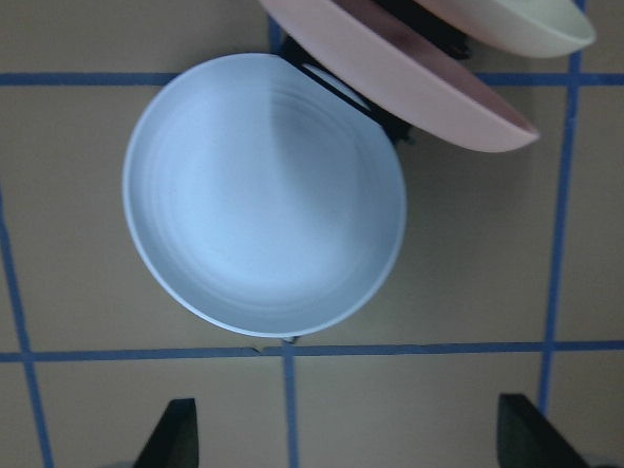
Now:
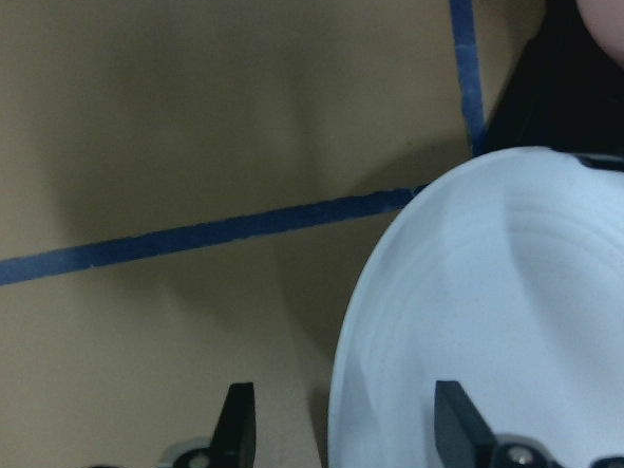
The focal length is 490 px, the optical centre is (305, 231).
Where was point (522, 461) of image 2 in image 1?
on the gripper
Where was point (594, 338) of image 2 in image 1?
[329, 181]
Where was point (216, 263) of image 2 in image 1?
[127, 98]
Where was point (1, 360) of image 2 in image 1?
[13, 127]
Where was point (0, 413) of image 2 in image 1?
[9, 155]
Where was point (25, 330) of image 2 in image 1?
[27, 114]
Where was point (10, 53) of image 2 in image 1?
out of view
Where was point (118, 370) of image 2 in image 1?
[70, 145]
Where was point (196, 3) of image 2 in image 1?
out of view
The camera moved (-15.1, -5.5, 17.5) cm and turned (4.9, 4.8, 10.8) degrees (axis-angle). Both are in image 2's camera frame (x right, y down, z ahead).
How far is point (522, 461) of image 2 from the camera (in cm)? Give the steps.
Match in image 1: it moves with the camera, so can't triangulate
Estimated depth ≈ 10.6 cm
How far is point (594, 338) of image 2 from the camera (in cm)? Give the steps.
Match in image 1: (329, 181)
Lens distortion: small
Corrected for the turn = (329, 181) rotated by (-4.9, -4.8, -10.8) degrees = (282, 223)
Shift in x = 282 − 594 = -312 px
Pixels from centre = 282 − 305 = -23 px
Depth = (focal length × move right − pixels from centre × move ahead) ÷ shift = (490 × (-15.1) − (-23) × 17.5) ÷ (-312) = (-7399 − (-402.5)) ÷ (-312) = -6996.5 ÷ (-312) = 22.4 cm
